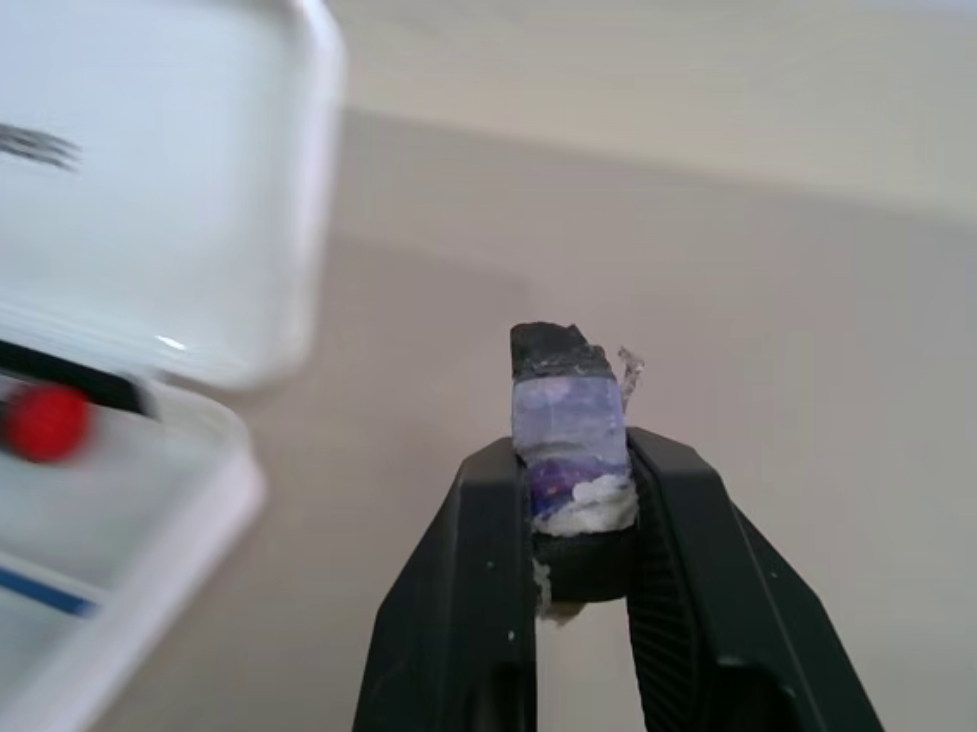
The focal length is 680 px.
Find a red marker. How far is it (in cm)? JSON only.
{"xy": [35, 421], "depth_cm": 15.4}
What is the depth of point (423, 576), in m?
0.069
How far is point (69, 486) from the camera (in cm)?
16.0
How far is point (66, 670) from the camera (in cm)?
11.3
